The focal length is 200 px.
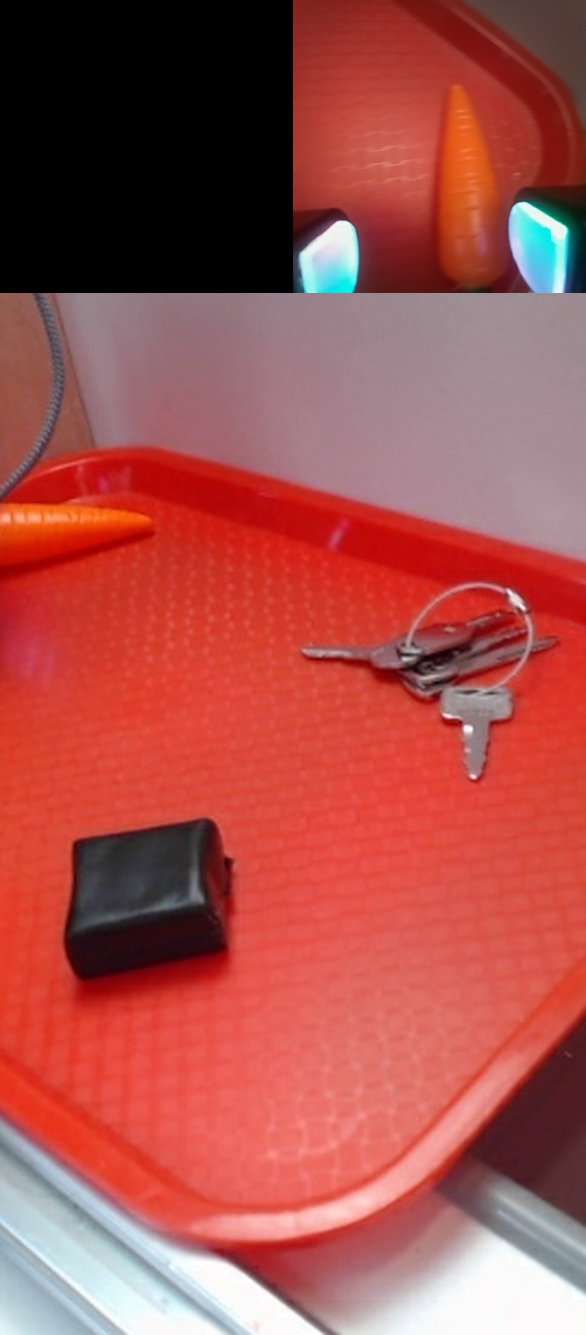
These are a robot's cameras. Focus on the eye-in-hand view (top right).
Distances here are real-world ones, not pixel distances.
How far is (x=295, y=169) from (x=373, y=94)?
56 millimetres

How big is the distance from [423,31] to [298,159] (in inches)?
4.23

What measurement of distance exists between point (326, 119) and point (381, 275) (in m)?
0.084

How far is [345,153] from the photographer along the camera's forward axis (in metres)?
0.102

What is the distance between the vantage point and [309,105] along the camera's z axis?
0.339 feet

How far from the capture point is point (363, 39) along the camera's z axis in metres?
0.119

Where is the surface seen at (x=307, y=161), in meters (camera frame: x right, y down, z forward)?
(-0.067, 0.008, 0.097)

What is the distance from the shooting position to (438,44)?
130 millimetres

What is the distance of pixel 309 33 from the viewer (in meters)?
0.112

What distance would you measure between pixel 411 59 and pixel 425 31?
0.081 feet

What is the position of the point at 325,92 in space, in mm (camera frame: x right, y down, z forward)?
(-63, -30, 107)

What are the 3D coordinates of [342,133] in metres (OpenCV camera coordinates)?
(-0.051, -0.007, 0.104)

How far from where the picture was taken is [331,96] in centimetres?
10.7

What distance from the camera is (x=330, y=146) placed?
10.1 centimetres

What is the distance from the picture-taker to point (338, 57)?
11.3cm

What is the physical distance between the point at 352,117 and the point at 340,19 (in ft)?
0.214

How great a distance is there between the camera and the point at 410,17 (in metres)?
0.129

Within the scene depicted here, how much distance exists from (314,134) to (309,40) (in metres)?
0.059
